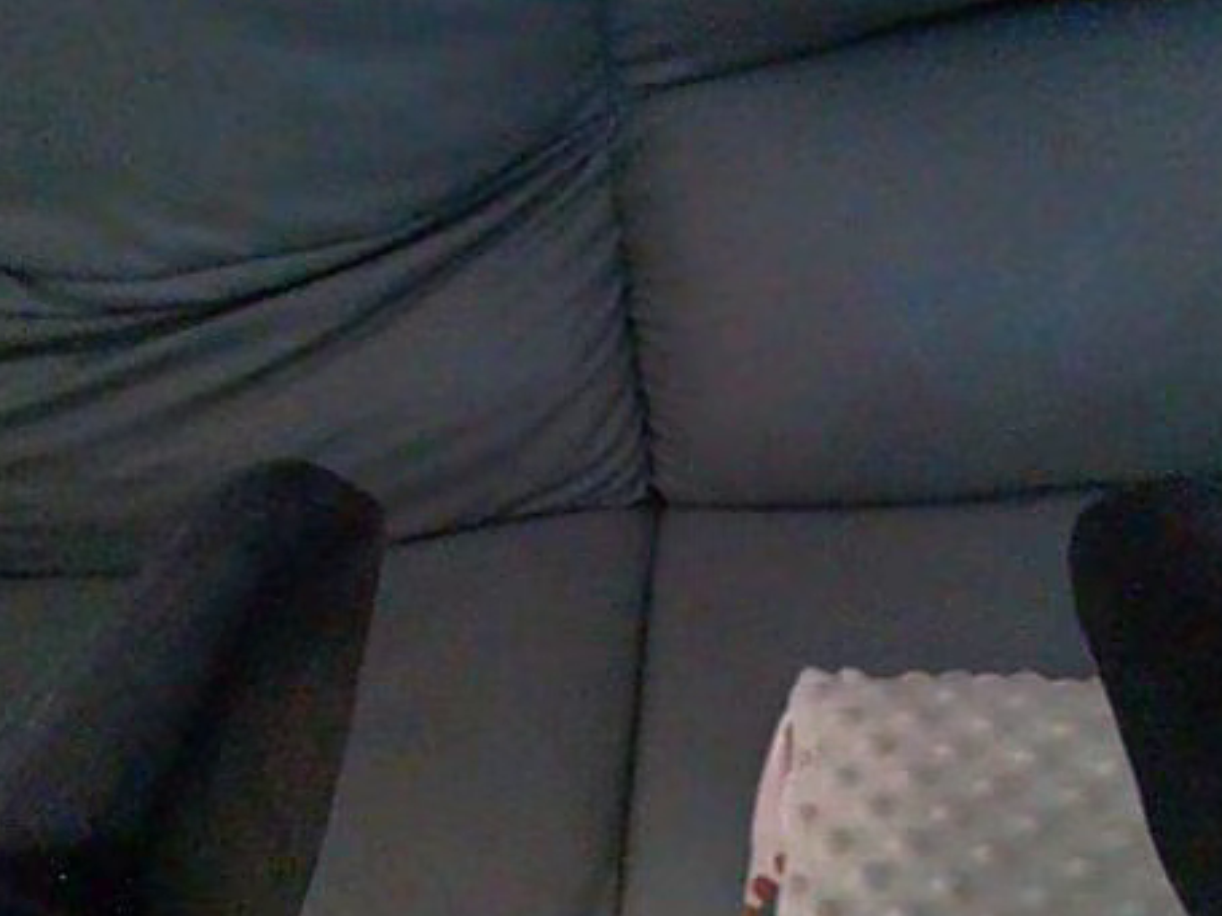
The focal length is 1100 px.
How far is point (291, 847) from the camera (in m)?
0.08
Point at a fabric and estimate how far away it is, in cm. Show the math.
Pixel: (1059, 243)
Edges: (1060, 1), (1089, 481)
Span in the image = √((1089 − 1060)² + (481 − 1)²) = 481 px
Physical span ≈ 25.0 cm
Depth = focal length × physical span / span in the image = 1100 × 25.0 / 481 = 57.2 cm
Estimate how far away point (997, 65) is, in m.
0.56
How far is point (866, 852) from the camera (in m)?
0.38
